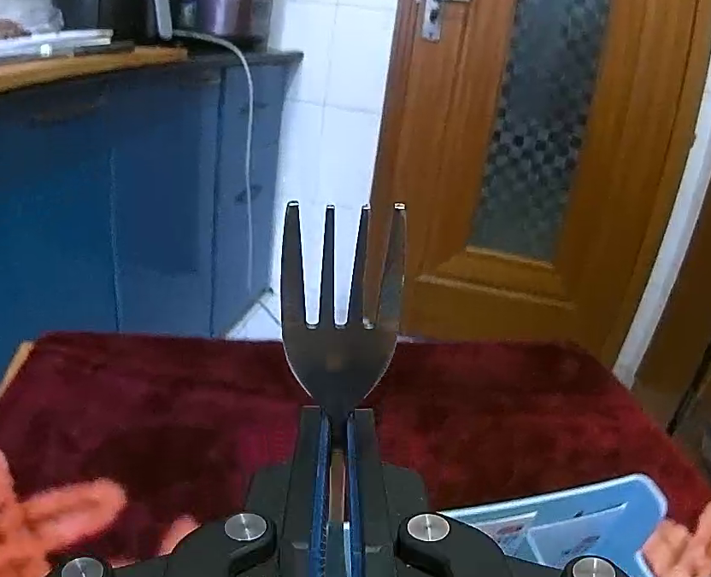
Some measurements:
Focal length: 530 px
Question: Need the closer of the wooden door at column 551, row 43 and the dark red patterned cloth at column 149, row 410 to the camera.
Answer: the dark red patterned cloth

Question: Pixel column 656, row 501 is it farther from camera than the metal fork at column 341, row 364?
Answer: Yes

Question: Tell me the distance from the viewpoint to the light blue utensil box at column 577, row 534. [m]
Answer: Roughly 0.228 m.

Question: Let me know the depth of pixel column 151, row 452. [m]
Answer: It's roughly 0.327 m from the lens.

